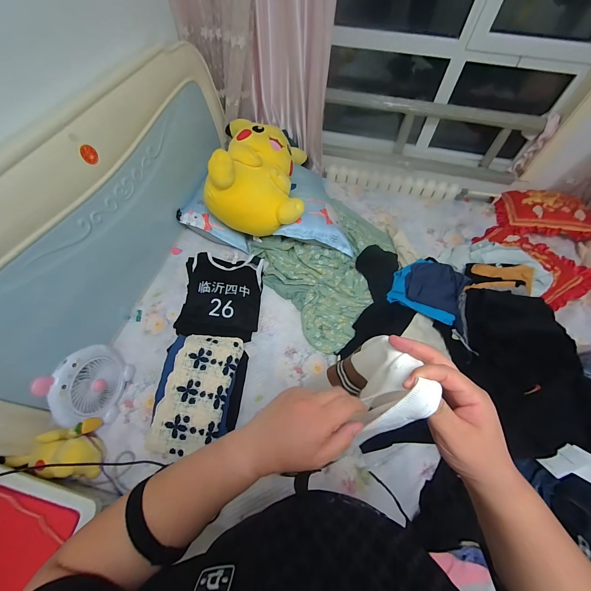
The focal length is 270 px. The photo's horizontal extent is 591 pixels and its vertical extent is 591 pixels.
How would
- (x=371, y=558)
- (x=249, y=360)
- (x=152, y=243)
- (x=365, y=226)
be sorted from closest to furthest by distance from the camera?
(x=371, y=558) < (x=249, y=360) < (x=152, y=243) < (x=365, y=226)

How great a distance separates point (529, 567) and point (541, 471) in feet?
2.746

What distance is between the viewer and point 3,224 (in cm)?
75.8

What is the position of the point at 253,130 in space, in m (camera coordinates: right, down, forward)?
(-0.206, -0.800, 1.333)

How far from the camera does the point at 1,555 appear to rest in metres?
0.668

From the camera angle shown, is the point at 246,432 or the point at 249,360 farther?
the point at 249,360

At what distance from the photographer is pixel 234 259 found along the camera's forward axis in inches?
55.59

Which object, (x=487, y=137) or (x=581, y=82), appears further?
(x=487, y=137)

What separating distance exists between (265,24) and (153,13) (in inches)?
20.12

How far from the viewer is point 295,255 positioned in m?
1.366

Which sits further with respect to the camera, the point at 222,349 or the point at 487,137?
the point at 487,137

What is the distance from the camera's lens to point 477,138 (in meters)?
1.981

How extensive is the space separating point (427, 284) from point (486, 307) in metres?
0.238

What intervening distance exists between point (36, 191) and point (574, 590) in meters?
1.307

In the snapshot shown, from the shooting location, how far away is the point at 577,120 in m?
1.480

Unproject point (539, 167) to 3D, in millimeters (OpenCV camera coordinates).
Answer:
(1515, -793, 1710)

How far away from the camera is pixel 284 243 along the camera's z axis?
1377 mm

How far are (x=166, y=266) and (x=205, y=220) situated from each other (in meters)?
0.300

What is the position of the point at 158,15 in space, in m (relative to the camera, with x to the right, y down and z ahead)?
(-0.629, -1.283, 1.261)

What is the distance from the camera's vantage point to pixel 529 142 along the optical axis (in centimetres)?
165.7

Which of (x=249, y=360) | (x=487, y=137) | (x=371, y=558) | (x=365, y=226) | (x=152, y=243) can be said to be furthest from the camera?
(x=487, y=137)

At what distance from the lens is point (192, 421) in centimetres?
91.3

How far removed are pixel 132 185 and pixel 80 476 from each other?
1074 millimetres
